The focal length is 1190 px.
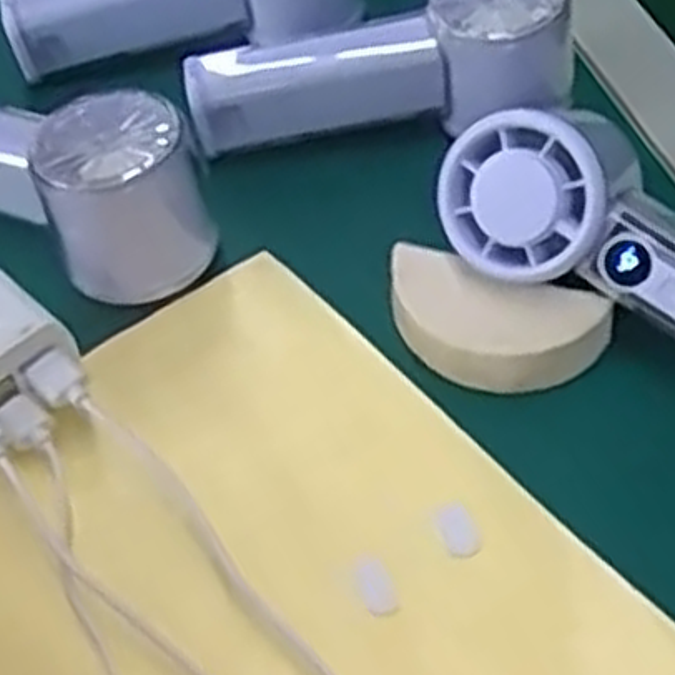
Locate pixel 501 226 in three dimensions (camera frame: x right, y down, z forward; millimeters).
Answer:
(55, -38, 398)

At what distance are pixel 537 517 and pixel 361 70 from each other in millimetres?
187

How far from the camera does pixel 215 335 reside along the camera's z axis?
425 mm

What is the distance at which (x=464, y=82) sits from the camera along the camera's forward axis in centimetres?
46.1

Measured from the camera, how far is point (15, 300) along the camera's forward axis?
15.48 inches

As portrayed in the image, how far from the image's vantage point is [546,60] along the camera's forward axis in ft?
1.510

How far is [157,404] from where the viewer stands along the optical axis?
406 mm

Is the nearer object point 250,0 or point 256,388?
point 256,388

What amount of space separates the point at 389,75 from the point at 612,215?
11.7 cm

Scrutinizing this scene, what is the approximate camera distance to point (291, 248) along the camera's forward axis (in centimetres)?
50.6

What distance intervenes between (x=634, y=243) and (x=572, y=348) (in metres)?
0.041

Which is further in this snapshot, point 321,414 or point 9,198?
point 9,198

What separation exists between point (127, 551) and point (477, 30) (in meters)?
0.229

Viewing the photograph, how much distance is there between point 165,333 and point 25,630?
0.113m

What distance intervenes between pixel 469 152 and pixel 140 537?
16.6 cm

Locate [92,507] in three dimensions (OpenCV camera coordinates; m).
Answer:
(-0.080, 0.056, 0.393)

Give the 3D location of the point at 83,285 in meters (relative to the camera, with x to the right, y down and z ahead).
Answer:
(-0.093, -0.019, 0.433)

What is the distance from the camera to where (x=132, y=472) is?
1.285 ft

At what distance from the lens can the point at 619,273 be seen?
1.282 ft

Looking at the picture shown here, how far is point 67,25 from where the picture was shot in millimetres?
500

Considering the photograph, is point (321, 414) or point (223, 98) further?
point (223, 98)
